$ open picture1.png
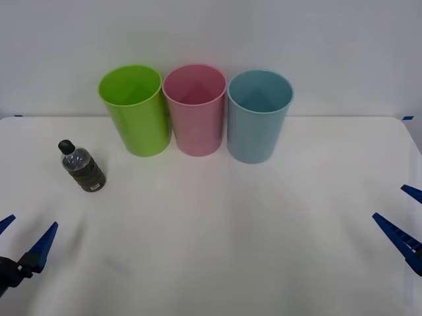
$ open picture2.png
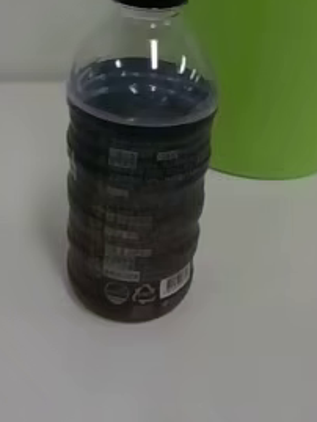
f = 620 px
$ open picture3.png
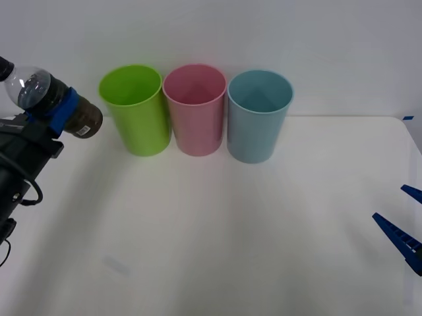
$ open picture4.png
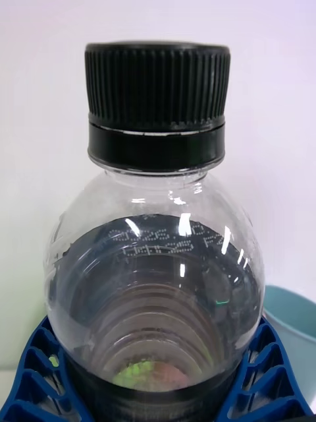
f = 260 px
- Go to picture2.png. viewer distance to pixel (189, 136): 263 mm
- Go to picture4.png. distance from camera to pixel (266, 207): 502 mm
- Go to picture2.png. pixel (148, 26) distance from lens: 250 mm
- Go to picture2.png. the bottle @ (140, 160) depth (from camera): 263 mm
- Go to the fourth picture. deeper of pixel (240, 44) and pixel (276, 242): pixel (276, 242)
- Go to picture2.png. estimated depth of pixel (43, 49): 539 mm
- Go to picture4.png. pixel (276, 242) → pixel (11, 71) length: 544 mm
